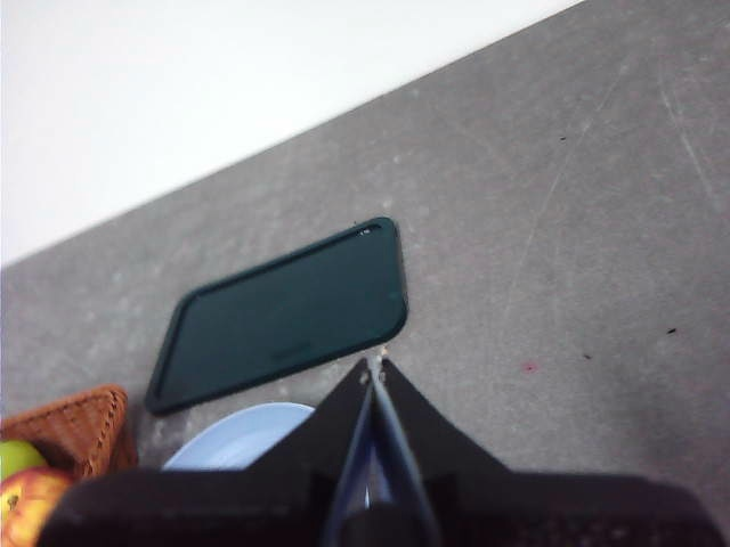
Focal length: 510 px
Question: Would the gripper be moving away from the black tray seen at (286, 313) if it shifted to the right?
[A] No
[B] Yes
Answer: B

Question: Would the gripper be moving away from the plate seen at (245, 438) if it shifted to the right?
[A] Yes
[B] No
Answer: A

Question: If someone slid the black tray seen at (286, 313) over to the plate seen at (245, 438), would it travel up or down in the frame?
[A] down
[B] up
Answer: A

